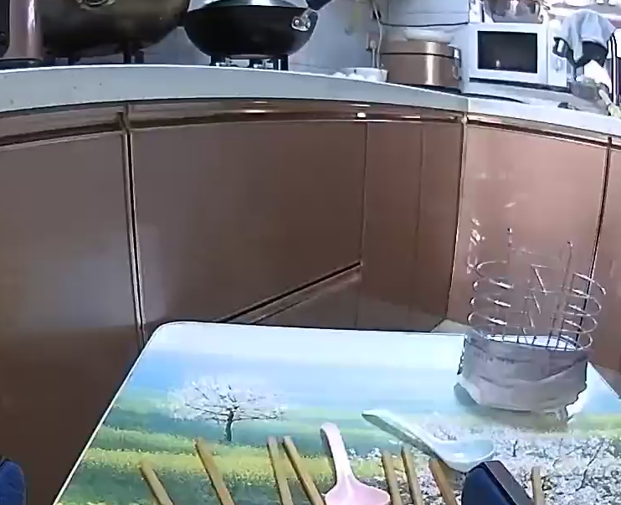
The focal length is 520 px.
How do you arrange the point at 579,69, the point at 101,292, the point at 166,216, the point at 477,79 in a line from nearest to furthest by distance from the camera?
the point at 101,292
the point at 166,216
the point at 579,69
the point at 477,79

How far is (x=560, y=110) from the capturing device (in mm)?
1299

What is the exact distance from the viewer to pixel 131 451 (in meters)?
0.42

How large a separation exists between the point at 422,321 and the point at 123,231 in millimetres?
1066

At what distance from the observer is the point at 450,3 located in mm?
1919

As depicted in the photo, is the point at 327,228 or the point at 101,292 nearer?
the point at 101,292

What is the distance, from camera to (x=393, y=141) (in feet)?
3.72

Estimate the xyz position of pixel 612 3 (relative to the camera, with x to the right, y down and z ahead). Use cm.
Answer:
(125.5, -103.4, 167.0)

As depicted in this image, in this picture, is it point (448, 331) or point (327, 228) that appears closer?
point (327, 228)

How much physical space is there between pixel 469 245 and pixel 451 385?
1066 mm

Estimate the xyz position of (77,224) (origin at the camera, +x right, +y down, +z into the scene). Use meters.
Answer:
(-0.267, -0.037, 0.552)

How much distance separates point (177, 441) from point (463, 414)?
0.29m

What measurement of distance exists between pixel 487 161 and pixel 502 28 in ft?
2.39

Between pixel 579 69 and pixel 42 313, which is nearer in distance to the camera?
pixel 42 313

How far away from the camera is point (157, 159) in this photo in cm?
63.0

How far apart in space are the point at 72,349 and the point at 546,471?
54.5 cm

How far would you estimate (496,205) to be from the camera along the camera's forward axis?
148.6 cm

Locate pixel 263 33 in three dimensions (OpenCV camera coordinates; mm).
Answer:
(-91, -478, 1053)

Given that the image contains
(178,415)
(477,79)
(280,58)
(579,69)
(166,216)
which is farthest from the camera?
(477,79)

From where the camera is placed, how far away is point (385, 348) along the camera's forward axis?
0.65 meters

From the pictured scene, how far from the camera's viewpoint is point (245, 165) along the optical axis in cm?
76.6

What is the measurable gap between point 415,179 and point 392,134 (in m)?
0.17

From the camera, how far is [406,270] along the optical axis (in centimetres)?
131.4
